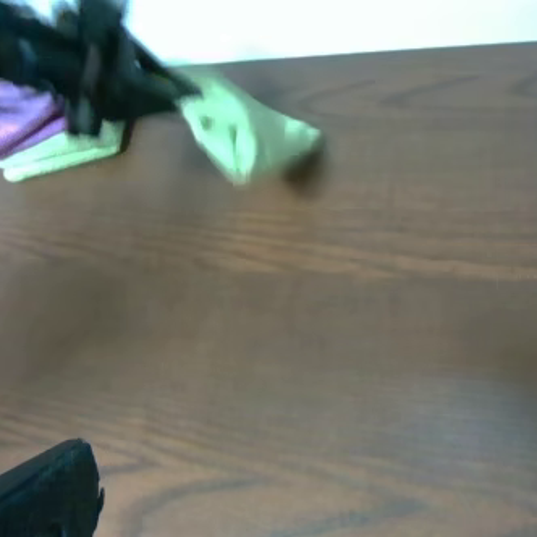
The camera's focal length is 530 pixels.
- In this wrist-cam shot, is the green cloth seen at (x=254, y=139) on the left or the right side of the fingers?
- Looks like left.
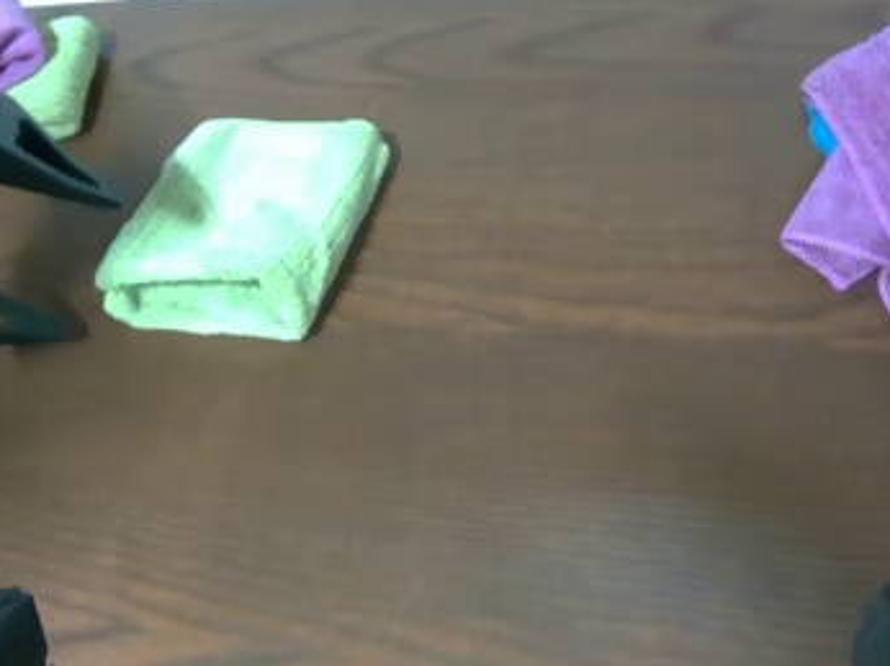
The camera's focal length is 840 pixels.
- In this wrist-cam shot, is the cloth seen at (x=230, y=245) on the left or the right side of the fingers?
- Looks like left.
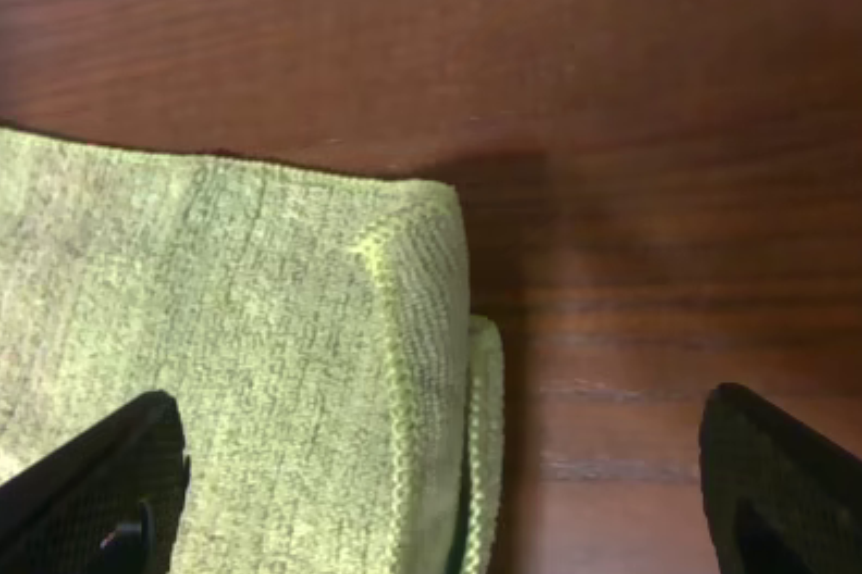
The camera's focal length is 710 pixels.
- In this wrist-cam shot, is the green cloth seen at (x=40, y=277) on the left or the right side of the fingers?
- Looks like left.
